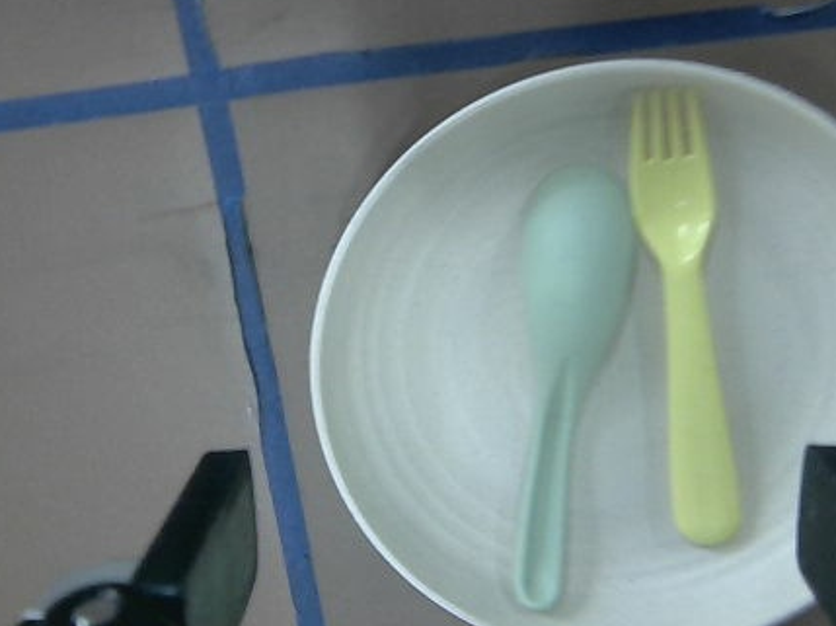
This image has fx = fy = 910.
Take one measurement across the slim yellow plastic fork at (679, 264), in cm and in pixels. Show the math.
Real span: about 15.7 cm
Edge pixels: (660, 89), (710, 545)
Span in pixels = sqrt((710 - 660)^2 + (545 - 89)^2) = 459 px
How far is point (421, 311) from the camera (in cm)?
29.7
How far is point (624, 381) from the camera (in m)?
0.315
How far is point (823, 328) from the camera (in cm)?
30.9
